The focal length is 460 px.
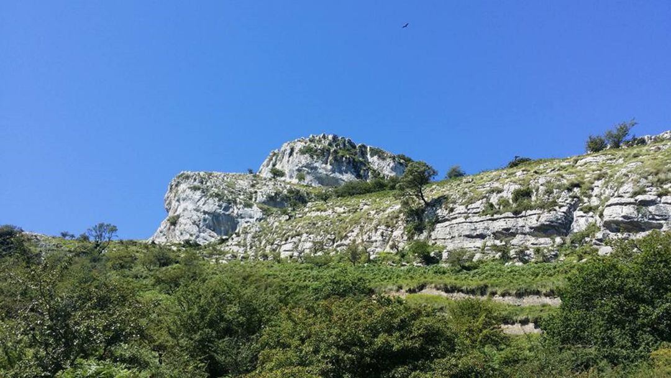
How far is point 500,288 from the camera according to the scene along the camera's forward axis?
39.5 meters

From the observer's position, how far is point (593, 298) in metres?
27.0

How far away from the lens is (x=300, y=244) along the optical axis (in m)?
76.4

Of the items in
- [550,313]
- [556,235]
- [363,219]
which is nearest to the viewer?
[550,313]

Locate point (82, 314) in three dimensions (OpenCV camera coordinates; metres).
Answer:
(-9.83, 4.90, 17.86)

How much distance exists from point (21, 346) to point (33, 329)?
66 cm

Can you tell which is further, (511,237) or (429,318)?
(511,237)

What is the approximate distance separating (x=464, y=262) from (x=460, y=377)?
34393mm

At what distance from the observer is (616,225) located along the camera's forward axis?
1857 inches

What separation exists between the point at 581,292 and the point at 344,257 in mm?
39844

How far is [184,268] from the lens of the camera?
52.1 meters

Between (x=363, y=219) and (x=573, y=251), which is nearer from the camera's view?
(x=573, y=251)

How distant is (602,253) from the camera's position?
147 feet

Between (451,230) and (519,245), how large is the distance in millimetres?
9948

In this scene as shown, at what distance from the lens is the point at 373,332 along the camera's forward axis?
19.0m

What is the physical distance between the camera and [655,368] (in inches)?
779

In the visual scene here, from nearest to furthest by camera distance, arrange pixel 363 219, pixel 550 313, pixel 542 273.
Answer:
1. pixel 550 313
2. pixel 542 273
3. pixel 363 219

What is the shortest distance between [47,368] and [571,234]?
50.6 metres

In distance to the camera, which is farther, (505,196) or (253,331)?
(505,196)

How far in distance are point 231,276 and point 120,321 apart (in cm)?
2182

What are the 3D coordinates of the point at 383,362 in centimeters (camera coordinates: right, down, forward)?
(192, 701, 1853)

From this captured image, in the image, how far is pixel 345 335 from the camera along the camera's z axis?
60.3 ft

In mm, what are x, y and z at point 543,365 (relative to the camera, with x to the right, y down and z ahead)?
(9729, 8221, 21422)
